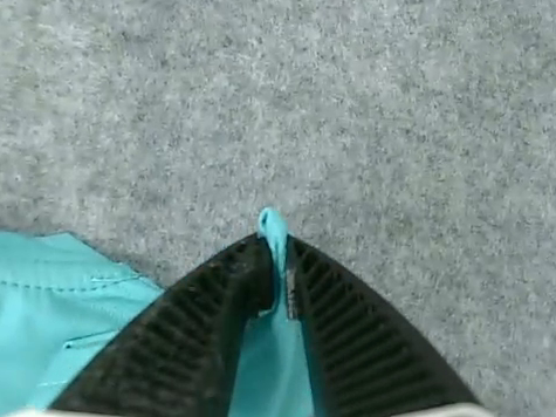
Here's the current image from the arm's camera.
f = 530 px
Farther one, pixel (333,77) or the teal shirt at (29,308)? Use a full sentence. Of pixel (333,77) and the teal shirt at (29,308), the one sitting further away is pixel (333,77).
